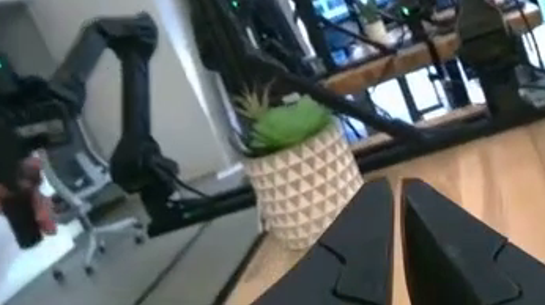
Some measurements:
> What's the spatial distance between the spot at <424, 194> and the spot at <457, 269>? Give it in cm.
Around 3.0 cm, point to point.
> What's the spatial distance between the spot at <125, 170> and the spot at <490, 205>? Give it in cm.
Around 63.1 cm, point to point.
> What's the spatial distance between the spot at <526, 272> and the spot at <169, 88>? Give it in cm.
Around 405.1 cm, point to point.
> Give the depth of the spot at <169, 88> relative to the camera. Give it in cm.
Its depth is about 400.6 cm.
> How far away does the spot at <457, 269> sit from the point where this was shot? Give it in cm.
I'd say 6.5 cm.
